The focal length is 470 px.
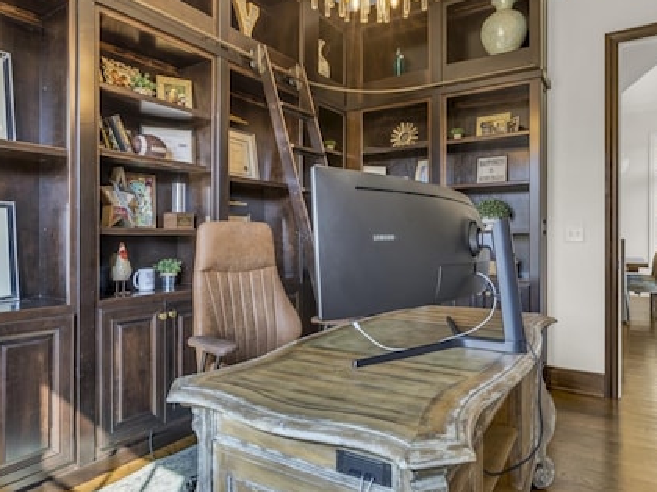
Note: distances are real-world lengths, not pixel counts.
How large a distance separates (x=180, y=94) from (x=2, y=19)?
2.88ft

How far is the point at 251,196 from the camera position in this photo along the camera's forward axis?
3.38 meters

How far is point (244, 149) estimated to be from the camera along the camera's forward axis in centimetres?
319

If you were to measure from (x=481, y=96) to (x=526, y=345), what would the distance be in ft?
8.88

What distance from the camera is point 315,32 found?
351cm

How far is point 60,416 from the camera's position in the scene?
6.59ft

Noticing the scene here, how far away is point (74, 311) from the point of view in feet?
6.76

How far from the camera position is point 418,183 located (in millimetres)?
1219

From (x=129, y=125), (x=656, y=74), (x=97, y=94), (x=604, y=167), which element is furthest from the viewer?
(x=656, y=74)

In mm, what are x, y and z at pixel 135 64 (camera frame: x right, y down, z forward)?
(-1114, -1049, 2672)

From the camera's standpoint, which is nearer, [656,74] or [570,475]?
[570,475]

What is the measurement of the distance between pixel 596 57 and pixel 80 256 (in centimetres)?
351

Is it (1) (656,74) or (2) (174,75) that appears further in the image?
(1) (656,74)

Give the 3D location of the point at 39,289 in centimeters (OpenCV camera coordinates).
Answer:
(-138, 21, 224)

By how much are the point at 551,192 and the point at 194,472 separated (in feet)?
9.67

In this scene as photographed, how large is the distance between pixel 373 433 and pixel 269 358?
54 centimetres

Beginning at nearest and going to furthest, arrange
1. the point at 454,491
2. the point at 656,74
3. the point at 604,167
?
the point at 454,491
the point at 604,167
the point at 656,74

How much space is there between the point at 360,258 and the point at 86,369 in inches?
63.9

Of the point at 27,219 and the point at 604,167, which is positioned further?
the point at 604,167

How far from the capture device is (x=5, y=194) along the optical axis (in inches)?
85.0

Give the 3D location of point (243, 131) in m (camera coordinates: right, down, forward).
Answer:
(-0.60, -0.81, 3.28)

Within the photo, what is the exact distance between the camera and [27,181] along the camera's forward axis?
2.23 m

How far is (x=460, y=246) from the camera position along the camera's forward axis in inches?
53.2
